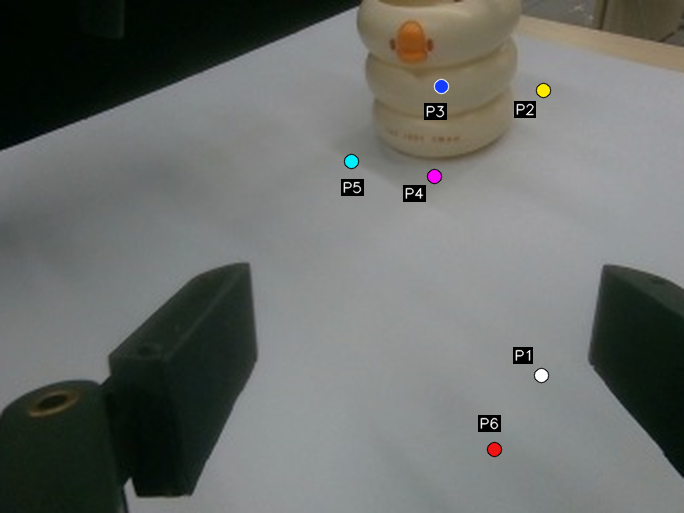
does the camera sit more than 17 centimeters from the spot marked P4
Yes
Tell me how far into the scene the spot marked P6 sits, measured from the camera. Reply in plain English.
The range from the camera to the spot marked P6 is 17.6 centimeters.
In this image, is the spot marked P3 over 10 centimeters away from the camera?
Yes
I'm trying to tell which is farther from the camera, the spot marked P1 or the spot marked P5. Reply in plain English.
Depth comparison of the spot marked P1 and the spot marked P5: the farther is the spot marked P5.
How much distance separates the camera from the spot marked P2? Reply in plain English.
Seen from the camera, the spot marked P2 lies at a depth of 36.1 centimeters.
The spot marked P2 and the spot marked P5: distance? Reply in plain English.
The spot marked P2 and the spot marked P5 sit about 17.0 centimeters from each other.
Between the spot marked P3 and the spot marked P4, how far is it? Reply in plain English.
A string stretched from the spot marked P4 to the spot marked P3 would measure 5.8 centimeters.
